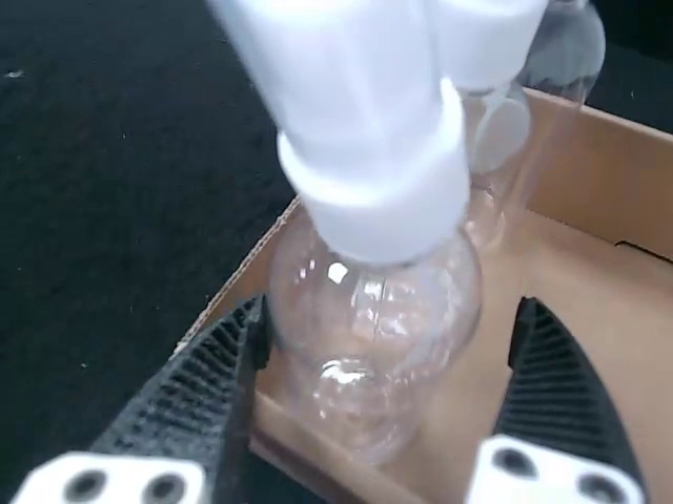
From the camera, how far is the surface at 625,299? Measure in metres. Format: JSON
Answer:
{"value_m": 0.183}
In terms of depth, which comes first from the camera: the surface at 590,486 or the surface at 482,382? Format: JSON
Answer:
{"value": "surface at 590,486"}
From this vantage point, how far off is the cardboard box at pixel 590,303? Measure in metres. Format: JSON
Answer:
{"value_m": 0.183}
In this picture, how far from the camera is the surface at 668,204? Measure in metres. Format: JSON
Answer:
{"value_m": 0.171}
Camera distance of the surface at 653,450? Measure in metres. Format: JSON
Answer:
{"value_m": 0.152}
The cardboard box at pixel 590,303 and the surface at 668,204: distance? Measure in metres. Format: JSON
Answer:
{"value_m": 0.045}
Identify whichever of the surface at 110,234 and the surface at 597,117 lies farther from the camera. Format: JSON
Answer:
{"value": "surface at 110,234"}
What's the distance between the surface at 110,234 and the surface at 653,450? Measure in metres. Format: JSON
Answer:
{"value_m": 0.214}
